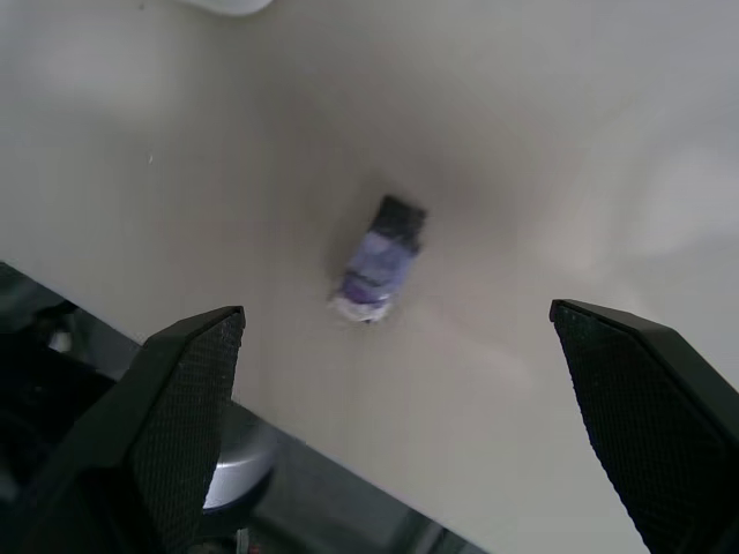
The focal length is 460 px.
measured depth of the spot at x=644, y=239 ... 13.9 cm
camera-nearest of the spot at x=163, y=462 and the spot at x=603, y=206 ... the spot at x=163, y=462
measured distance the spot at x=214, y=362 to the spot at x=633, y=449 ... 7.4 cm
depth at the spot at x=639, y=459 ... 7.2 cm
